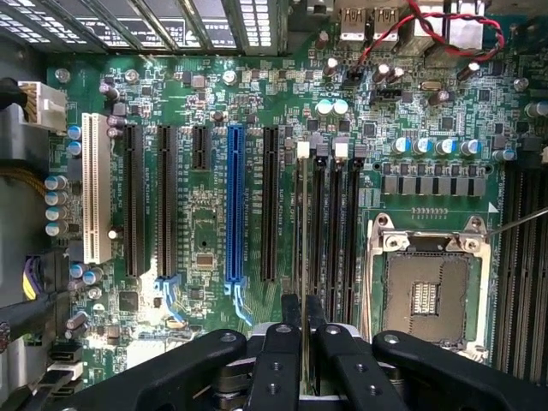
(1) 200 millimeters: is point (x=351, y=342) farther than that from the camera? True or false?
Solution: false
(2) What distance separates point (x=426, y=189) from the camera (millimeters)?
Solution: 194 millimeters
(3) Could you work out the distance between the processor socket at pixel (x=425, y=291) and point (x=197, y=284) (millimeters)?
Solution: 138 millimeters
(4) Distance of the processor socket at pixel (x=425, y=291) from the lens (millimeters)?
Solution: 203 millimeters
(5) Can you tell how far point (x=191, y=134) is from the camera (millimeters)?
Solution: 199 millimeters
